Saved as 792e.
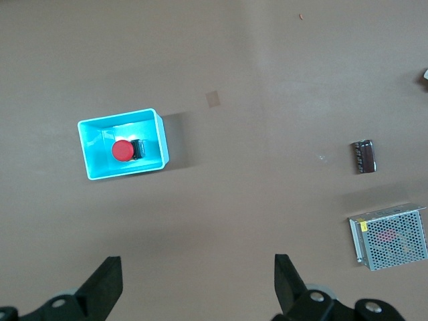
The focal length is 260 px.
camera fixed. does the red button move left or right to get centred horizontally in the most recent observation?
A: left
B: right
B
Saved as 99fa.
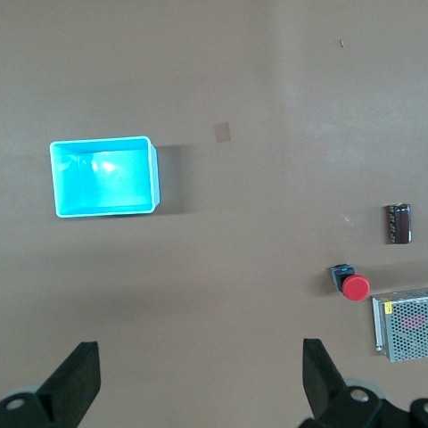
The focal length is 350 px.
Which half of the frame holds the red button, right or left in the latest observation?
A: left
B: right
B
